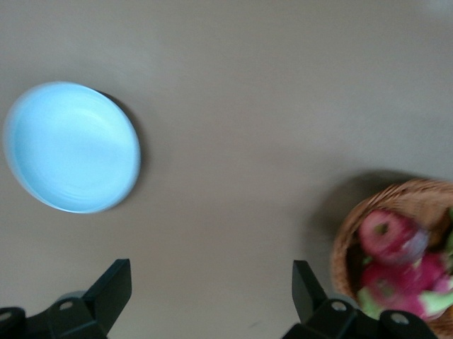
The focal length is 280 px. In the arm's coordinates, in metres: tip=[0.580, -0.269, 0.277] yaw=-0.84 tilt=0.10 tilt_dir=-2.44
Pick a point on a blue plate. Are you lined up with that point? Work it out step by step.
Blue plate: at (73, 148)
Spot straight below the gripper: (222, 178)
Offset right in the picture: about -0.236 m
Offset up in the picture: about 0.054 m
Picture right, in the arm's axes = (cos(yaw), sin(yaw)) = (cos(-0.84), sin(-0.84)) = (0.667, -0.745)
Picture up, in the arm's axes = (-sin(yaw), cos(yaw)) = (0.745, 0.667)
Move = offset right * picture right + offset up * picture up = -0.236 * (0.667, -0.745) + 0.054 * (0.745, 0.667) = (-0.117, 0.212) m
Goal = tip + move = (0.580, -0.269) + (-0.117, 0.212) = (0.463, -0.057) m
Length of the move = sqrt((-0.117)^2 + 0.212^2) = 0.242 m
Lined up (within 0.02 m)? 0.242 >= 0.02, so no
